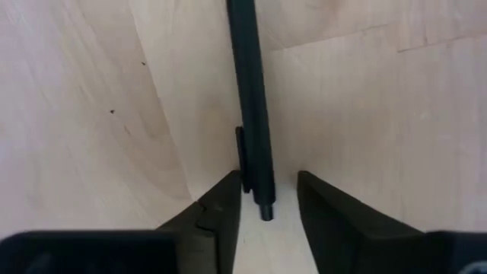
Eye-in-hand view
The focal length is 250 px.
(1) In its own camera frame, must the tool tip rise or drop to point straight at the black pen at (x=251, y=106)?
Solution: Up, in its own frame.
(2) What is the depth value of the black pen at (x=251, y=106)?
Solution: Around 0.094 m.
